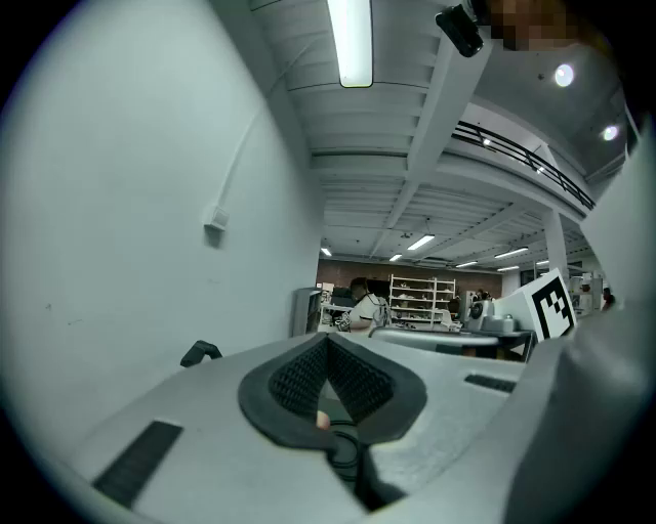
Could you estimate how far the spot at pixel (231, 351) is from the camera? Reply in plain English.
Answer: Approximately 2.2 feet.
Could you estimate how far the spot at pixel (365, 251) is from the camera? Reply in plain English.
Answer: Approximately 16.2 feet.
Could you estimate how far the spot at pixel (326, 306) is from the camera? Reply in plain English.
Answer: Approximately 12.1 feet.
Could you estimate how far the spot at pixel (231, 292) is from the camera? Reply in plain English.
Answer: Approximately 2.3 feet.
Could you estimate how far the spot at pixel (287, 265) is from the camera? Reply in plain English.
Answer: Approximately 4.3 feet.
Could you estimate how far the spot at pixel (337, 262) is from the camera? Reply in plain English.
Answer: Approximately 16.3 feet.
